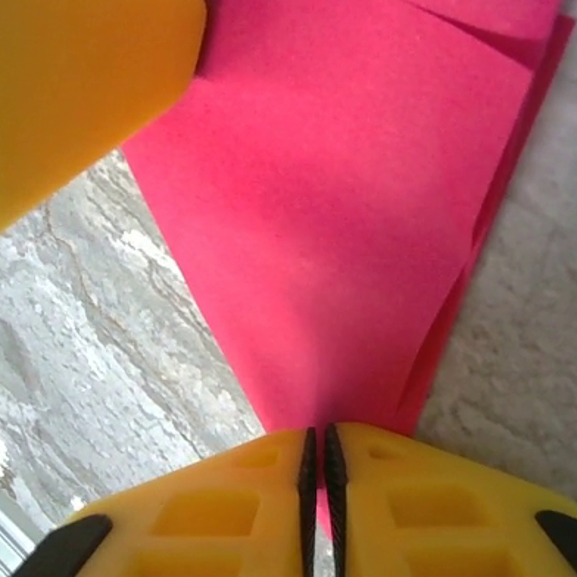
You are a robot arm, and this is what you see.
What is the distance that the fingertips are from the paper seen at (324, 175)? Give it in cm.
4.7
